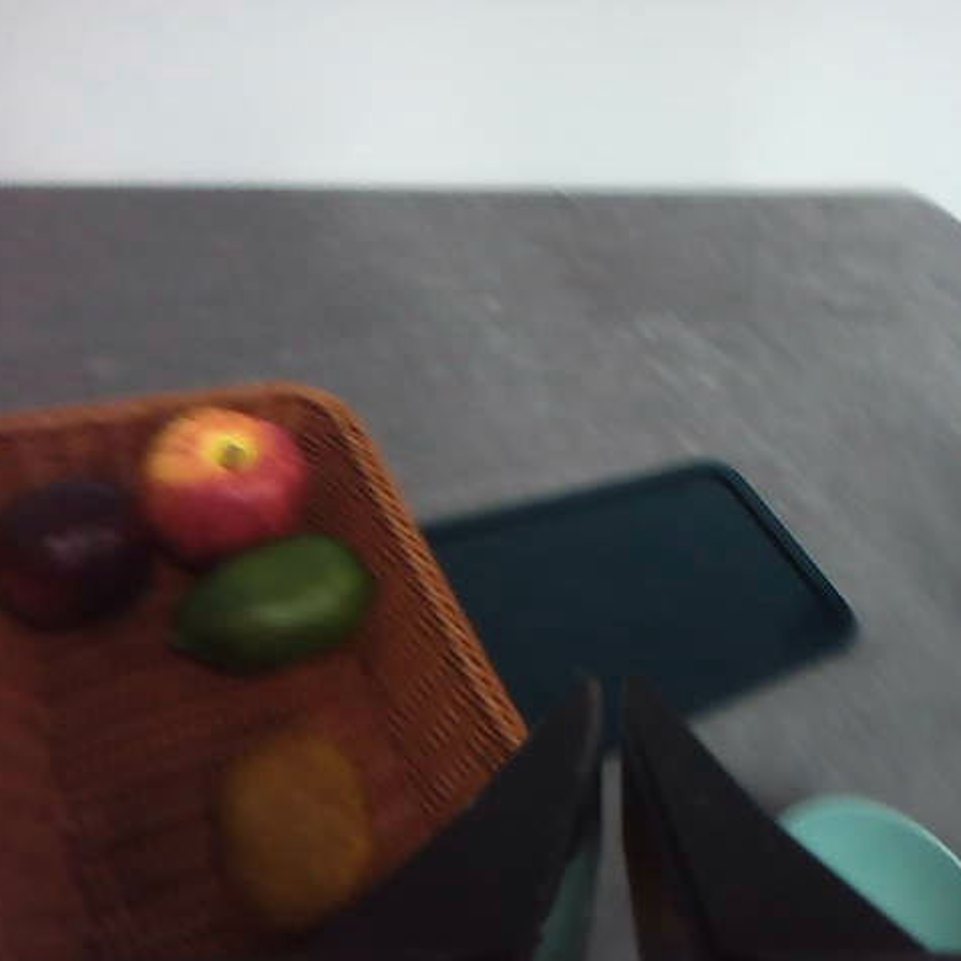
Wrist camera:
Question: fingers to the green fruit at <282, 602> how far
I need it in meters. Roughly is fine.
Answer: 0.31 m

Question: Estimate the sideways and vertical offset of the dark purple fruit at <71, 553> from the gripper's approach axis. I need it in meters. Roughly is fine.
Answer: 0.22 m to the left and 0.09 m down

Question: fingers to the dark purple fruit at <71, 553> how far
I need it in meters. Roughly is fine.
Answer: 0.34 m

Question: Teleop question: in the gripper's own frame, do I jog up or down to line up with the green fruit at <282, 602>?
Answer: down

